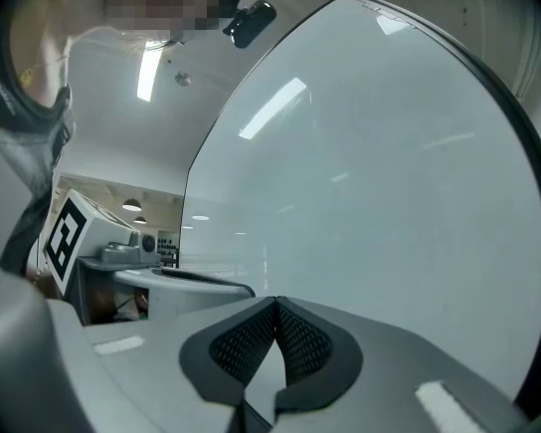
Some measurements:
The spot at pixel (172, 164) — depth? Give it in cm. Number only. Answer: 242.2
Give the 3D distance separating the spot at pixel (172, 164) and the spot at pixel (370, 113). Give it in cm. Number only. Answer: 309.0
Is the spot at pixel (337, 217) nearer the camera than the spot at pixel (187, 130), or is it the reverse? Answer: spot at pixel (337, 217)
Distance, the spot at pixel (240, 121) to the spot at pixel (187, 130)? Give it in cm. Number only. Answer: 206.9
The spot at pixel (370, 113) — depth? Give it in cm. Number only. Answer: 12.3
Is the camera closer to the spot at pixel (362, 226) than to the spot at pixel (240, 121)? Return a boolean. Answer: true
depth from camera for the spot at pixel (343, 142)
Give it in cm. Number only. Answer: 14.8
